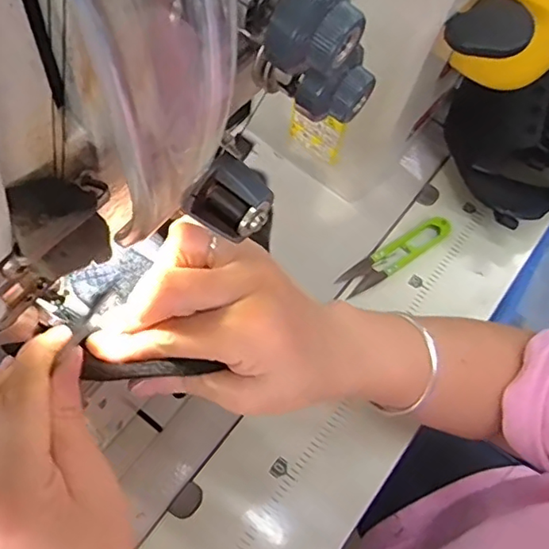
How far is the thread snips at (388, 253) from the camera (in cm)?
51.2
